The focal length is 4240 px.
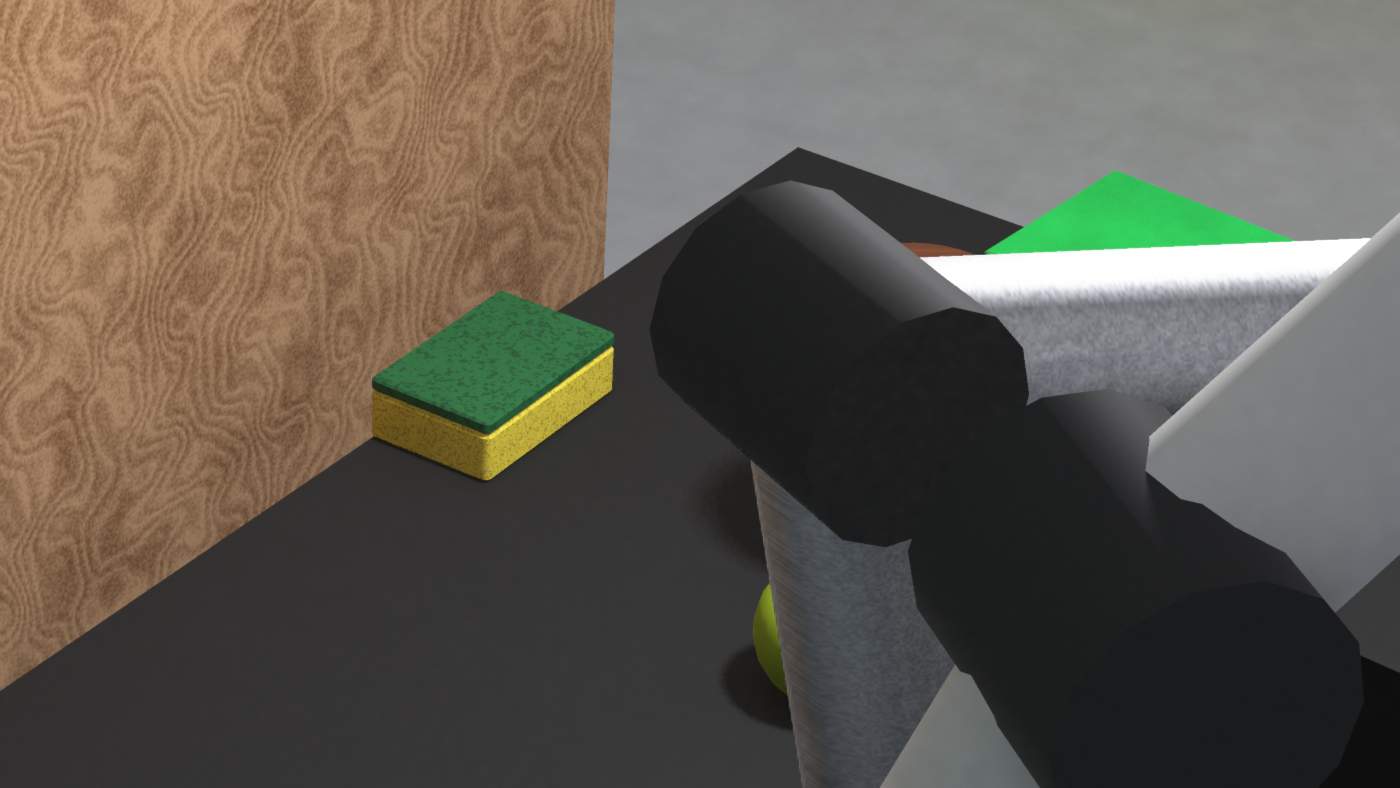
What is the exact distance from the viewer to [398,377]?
1.792 metres

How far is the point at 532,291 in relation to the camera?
6.951ft

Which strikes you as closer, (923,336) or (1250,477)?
(1250,477)

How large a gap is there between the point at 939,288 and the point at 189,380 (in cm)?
98.1

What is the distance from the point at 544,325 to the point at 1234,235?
11.93 inches

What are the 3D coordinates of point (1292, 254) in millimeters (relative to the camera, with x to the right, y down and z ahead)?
(141, -33, 1007)

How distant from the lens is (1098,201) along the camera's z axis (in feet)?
6.127

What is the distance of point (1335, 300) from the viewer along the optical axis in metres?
0.766

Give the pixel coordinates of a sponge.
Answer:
[492, 385]

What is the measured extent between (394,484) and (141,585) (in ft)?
0.618

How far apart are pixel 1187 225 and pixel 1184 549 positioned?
112.4 centimetres

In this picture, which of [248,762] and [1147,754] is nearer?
[1147,754]

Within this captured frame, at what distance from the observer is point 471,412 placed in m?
1.771

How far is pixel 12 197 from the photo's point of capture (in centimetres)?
173.6

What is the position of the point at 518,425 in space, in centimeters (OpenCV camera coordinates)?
(-7.6, 1.3, 178.5)

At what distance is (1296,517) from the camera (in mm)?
753

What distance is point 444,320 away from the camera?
2056 mm

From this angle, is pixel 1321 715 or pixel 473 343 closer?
pixel 1321 715
